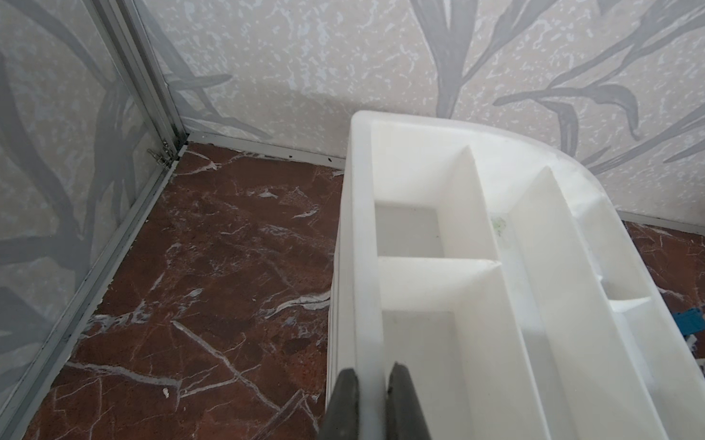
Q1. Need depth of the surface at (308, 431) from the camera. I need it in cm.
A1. 31.7 centimetres, roughly.

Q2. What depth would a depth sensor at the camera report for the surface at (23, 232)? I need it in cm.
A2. Close to 33.7 centimetres.

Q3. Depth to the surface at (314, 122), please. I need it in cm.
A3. Estimated at 47.0 centimetres.

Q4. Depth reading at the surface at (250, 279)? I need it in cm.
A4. The depth is 38.5 centimetres.

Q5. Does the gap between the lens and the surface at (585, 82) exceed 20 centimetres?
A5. yes

